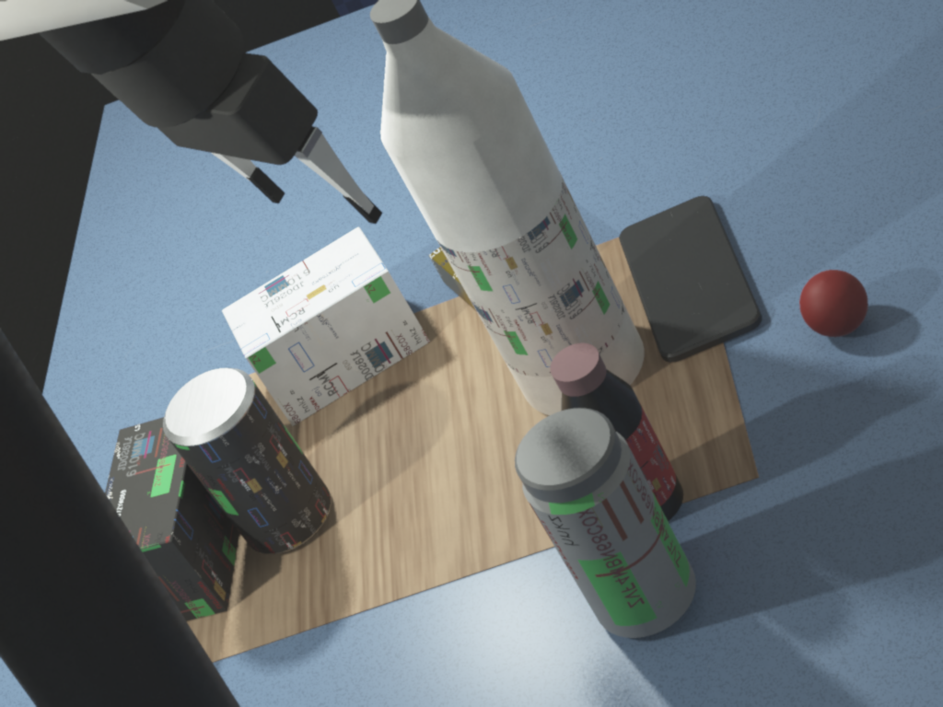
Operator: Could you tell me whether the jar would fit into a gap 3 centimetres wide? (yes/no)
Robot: No
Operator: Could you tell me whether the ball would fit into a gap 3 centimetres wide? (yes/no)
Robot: No
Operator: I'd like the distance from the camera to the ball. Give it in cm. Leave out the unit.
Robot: 117.6
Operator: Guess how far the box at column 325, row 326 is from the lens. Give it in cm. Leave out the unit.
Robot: 132.2
